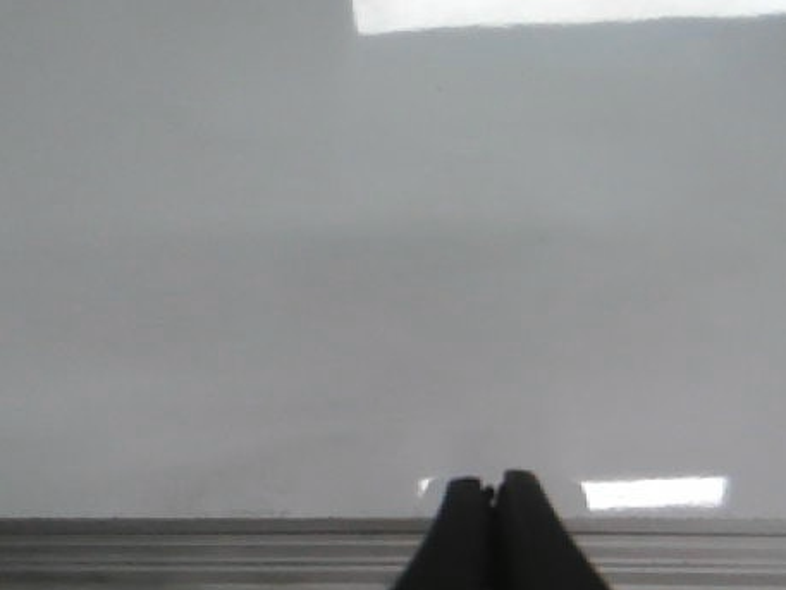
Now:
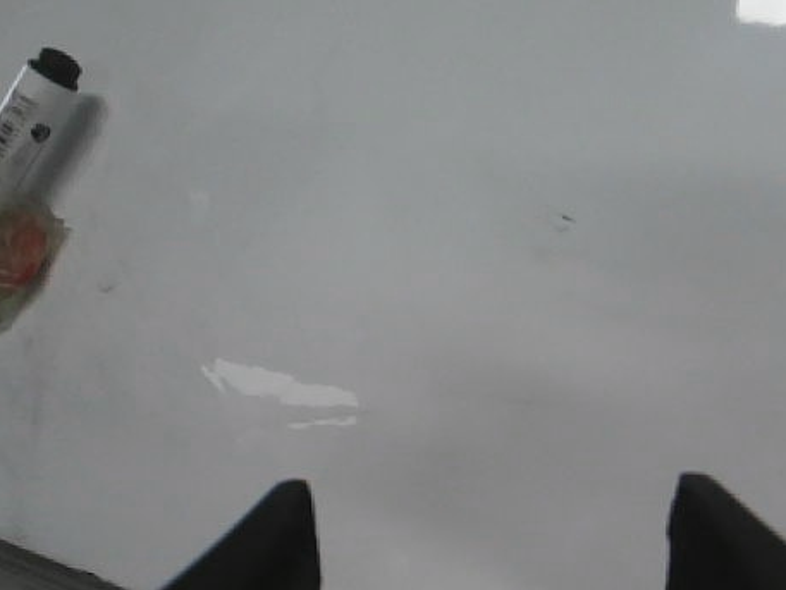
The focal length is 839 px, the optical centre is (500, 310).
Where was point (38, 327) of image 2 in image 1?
out of view
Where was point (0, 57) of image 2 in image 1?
out of view
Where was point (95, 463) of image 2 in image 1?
out of view
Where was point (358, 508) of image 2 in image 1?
out of view
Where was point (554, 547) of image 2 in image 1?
out of view
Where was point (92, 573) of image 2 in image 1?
out of view
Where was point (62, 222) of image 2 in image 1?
out of view
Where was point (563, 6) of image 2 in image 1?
out of view
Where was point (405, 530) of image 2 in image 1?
out of view
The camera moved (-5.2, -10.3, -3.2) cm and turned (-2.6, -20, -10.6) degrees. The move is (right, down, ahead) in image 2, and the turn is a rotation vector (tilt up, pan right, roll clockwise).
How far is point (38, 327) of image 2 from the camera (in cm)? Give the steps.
In image 1: out of view, so can't triangulate
Estimated depth ≈ 29.0 cm
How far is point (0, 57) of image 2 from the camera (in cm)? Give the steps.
In image 1: out of view, so can't triangulate
Estimated depth ≈ 30.6 cm
